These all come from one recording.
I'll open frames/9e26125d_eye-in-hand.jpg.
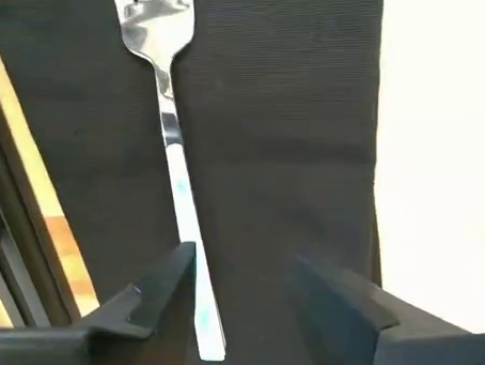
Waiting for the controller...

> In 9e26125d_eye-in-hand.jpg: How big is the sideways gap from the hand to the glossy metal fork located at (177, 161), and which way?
2.4 cm left
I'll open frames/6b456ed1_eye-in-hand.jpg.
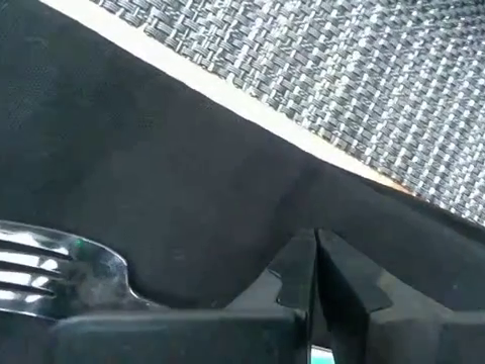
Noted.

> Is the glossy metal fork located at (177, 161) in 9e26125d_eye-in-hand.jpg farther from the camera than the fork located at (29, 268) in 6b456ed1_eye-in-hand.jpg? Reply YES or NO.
YES
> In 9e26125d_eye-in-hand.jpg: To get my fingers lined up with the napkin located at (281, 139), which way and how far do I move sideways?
1.7 cm right
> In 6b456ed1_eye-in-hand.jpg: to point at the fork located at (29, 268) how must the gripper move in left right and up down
9.5 cm left; 0.7 cm down
